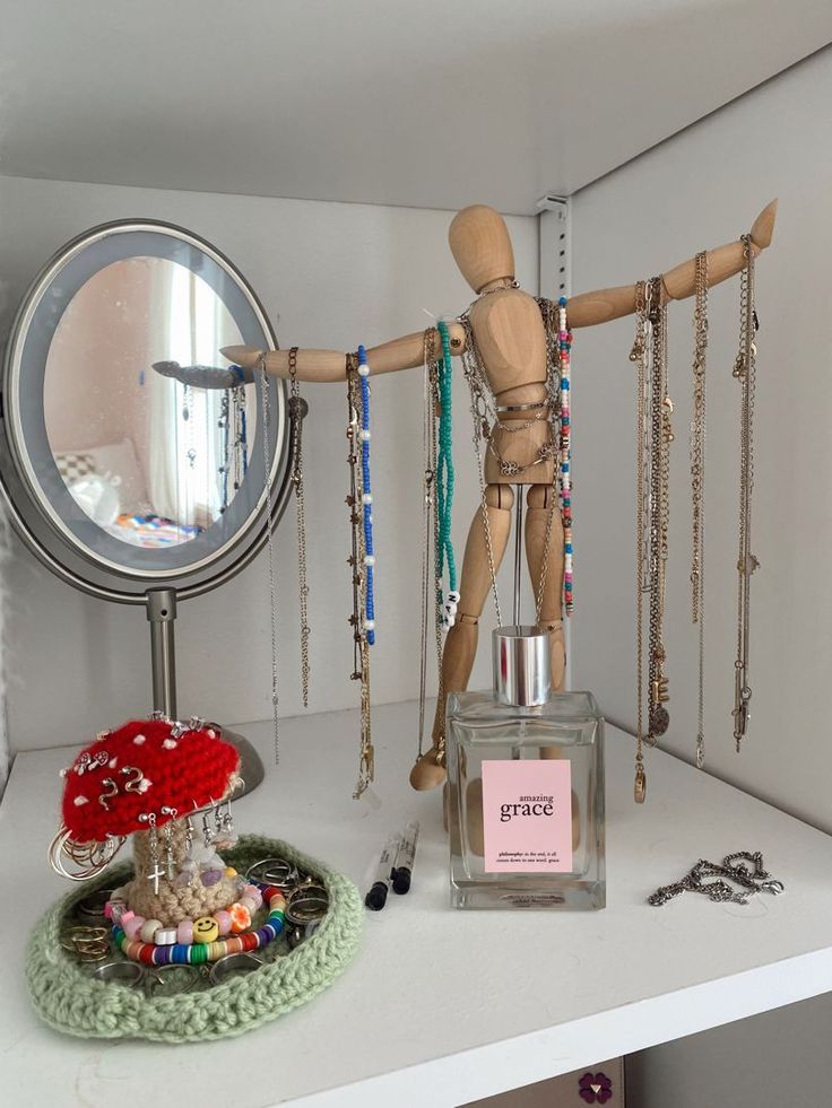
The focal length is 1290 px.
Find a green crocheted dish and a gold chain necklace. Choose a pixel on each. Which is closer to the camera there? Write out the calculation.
Green crocheted dish: at (196, 1006), depth ≈ 48.4 cm
Gold chain necklace: at (746, 488), depth ≈ 62.1 cm
Depths: 48.4 < 62.1
Closer to the camera: green crocheted dish
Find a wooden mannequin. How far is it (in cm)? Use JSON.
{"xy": [512, 385], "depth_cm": 62.6}
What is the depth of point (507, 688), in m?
0.584
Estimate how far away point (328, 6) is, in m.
0.571
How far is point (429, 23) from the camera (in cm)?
58.7
